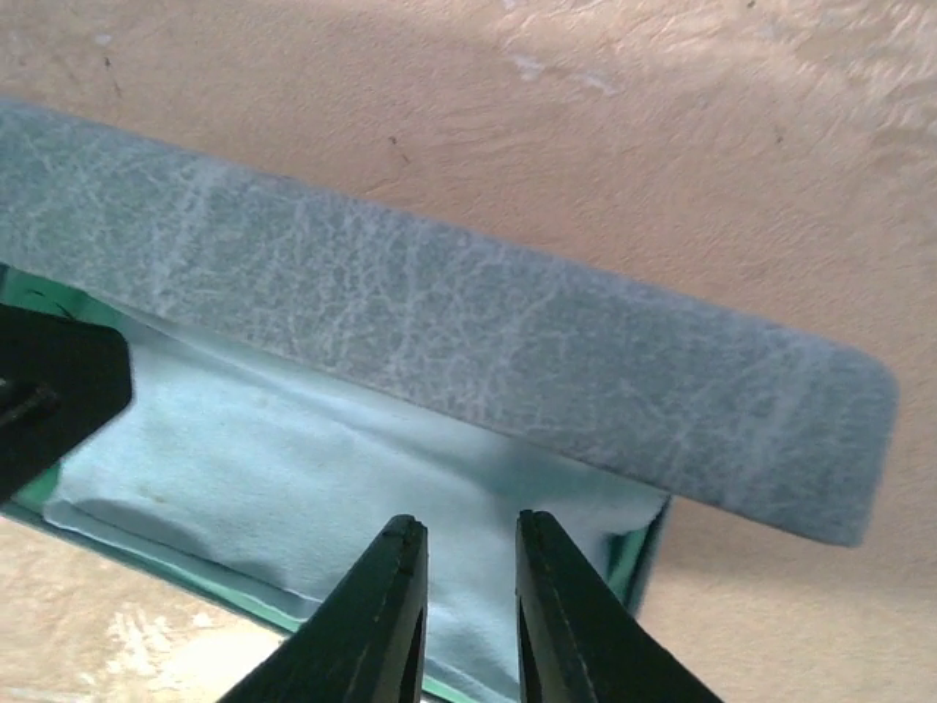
[INFO] fingertips → the light-blue cloth at [249, 462] (centimeters): 7
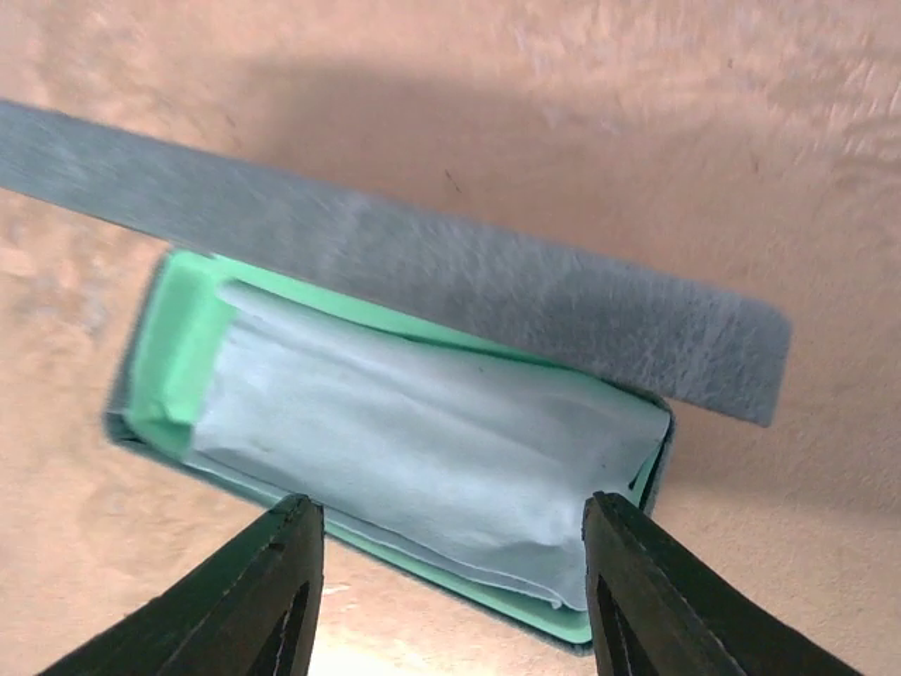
[INFO] fingertips → the light-blue cloth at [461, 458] (centimeters): 7
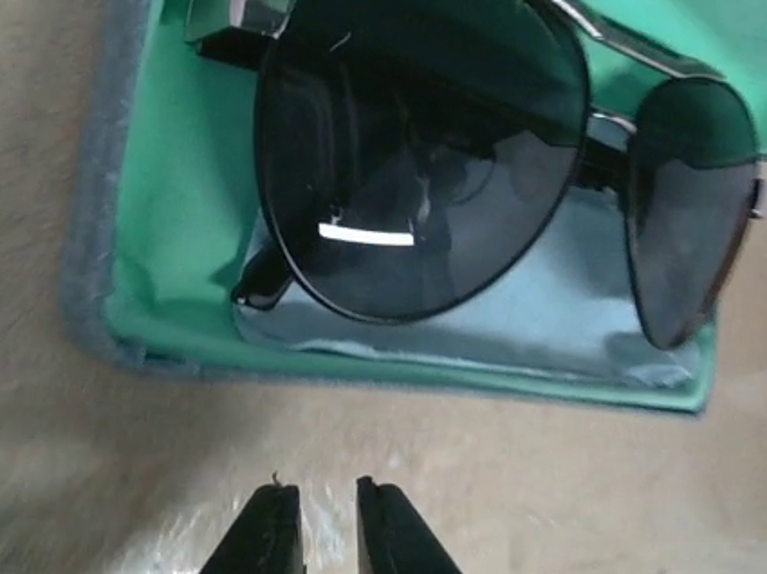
[INFO] fingertips → the light-blue cloth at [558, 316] (centimeters): 8
